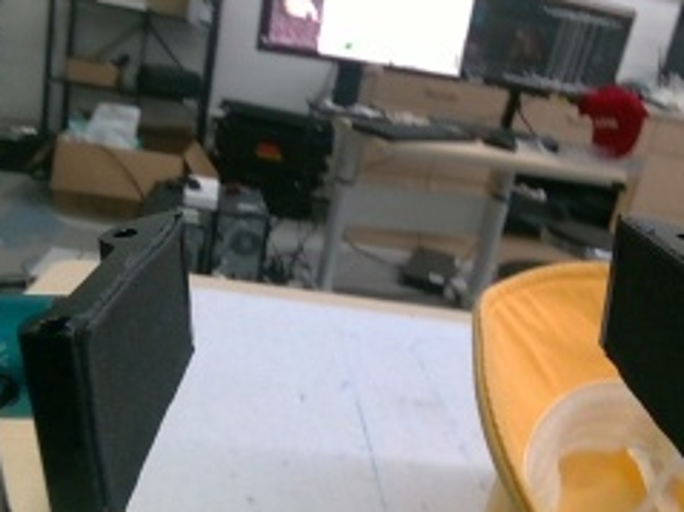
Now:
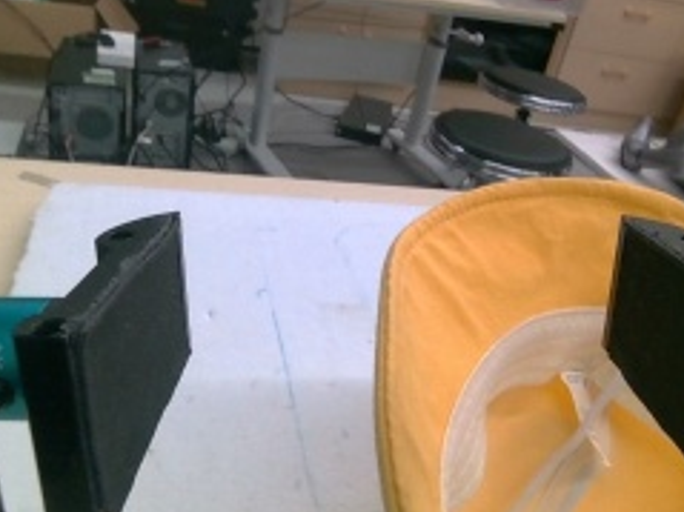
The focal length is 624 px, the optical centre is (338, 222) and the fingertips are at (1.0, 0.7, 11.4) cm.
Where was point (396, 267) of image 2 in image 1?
[484, 313]
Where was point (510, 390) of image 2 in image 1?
[581, 453]
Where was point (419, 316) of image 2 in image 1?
[503, 354]
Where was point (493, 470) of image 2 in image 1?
out of view
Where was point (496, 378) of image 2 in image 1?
[567, 430]
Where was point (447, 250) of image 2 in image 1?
[524, 311]
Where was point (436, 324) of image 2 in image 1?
[516, 366]
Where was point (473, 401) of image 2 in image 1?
[548, 438]
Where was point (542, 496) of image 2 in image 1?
out of view
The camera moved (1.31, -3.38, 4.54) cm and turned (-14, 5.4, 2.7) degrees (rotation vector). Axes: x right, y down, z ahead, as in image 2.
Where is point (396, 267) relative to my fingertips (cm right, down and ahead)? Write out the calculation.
Same point in image 1: (484, 313)
Lens distortion: small
With the camera's turn undone = (484, 313) rotated by (14, -5.4, -2.7) degrees = (423, 154)
Parallax in y = 154 − 267 = -113 px
Pixels from centre = 154 − 222 = -68 px
Depth = (focal length × move down − pixels from centre × move ahead) / parallax = (624 × (-3.38) − (-68) × 4.54) / (-113) = (-2109.12 − (-308.72)) / (-113) = -1800.4 / (-113) = 15.9 cm
Right of the camera = (x − centre x) × depth / focal length = (396 − 338) × 15.9 / 624 = 1.5 cm
Down from the camera = (y − centre y) × depth / focal length = (267 − 222) × 15.9 / 624 = 1.1 cm
Offset = (right, down, depth) − fingertips = (1.5, 1.1, 15.9) − (1.0, 0.7, 11.4) = (0.5, 0.4, 4.5) cm
Between the fingers? no
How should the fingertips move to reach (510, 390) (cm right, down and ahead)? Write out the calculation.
Same point in image 1: (581, 453)
Lens distortion: small
With the camera's turn undone = (581, 453) rotated by (14, -5.4, -2.7) degrees = (511, 277)
Parallax in y = 277 − 390 = -113 px
Pixels from centre = 277 − 222 = 55 px
Depth = (focal length × move down − pixels from centre × move ahead) / parallax = (624 × (-3.38) − 55 × 4.54) / (-113) = (-2109.12 − 249.7) / (-113) = -2358.82 / (-113) = 20.9 cm
Right of the camera = (x − centre x) × depth / focal length = (510 − 338) × 20.9 / 624 = 5.8 cm
Down from the camera = (y − centre y) × depth / focal length = (390 − 222) × 20.9 / 624 = 5.6 cm
Offset = (right, down, depth) − fingertips = (5.8, 5.6, 20.9) − (1.0, 0.7, 11.4) = (4.8, 4.9, 9.5) cm
Between the fingers? no
